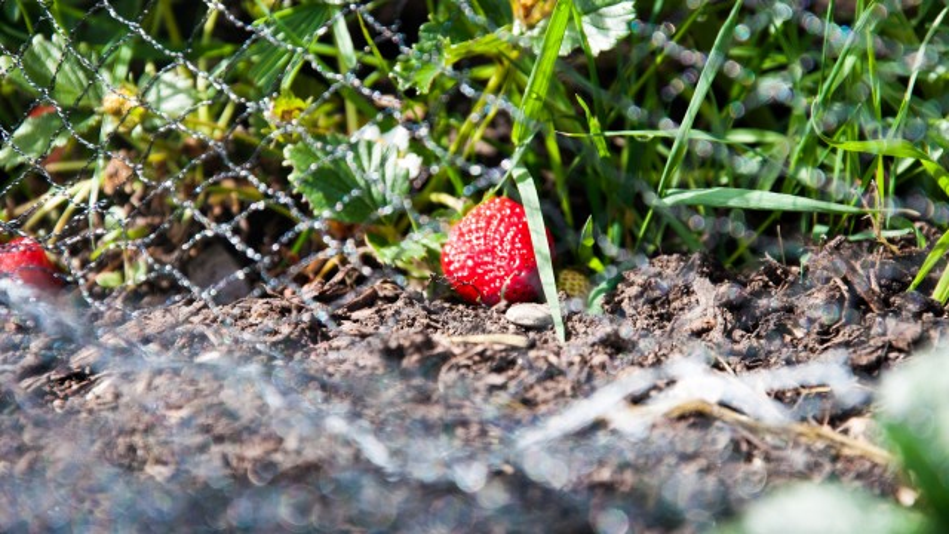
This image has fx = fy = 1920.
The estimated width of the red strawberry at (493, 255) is 0.03 m.
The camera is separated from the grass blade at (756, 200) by 0.52 m.
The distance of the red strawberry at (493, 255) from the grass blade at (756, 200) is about 0.07 m.
